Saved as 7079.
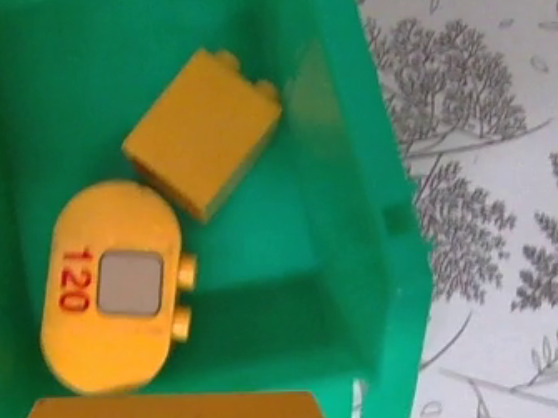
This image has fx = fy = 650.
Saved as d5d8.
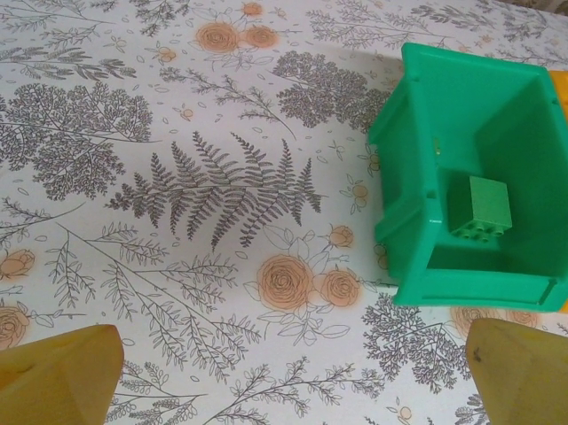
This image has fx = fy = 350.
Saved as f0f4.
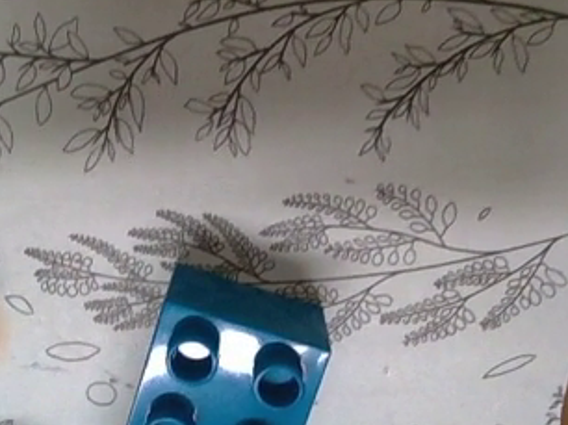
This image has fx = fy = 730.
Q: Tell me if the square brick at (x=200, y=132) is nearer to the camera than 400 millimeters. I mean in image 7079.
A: yes
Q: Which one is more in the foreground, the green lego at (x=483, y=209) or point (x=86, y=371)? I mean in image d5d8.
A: point (x=86, y=371)
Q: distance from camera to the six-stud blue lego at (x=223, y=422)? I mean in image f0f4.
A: approximately 141 millimeters
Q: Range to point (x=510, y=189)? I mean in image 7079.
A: approximately 236 millimeters
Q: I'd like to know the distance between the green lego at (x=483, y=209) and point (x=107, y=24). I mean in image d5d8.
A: approximately 358 millimeters
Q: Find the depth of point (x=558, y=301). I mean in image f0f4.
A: approximately 154 millimeters
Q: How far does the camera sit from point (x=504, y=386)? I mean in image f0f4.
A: approximately 160 millimeters
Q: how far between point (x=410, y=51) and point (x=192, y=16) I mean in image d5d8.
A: approximately 213 millimeters
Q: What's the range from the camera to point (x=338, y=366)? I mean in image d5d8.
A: approximately 230 millimeters
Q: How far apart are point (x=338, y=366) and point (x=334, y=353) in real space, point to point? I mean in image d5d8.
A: approximately 8 millimeters
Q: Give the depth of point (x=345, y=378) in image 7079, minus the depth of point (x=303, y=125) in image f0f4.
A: 34 millimeters
